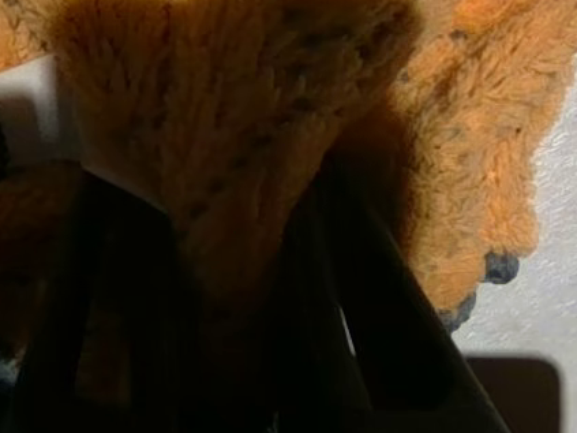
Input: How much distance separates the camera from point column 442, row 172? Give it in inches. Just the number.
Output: 4.6
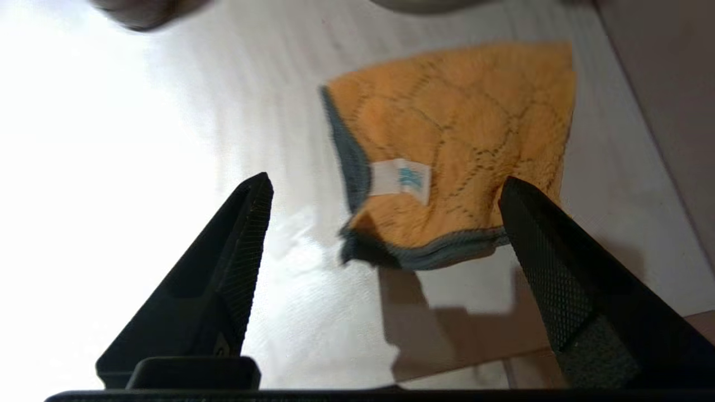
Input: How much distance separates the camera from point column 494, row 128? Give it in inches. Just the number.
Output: 7.4
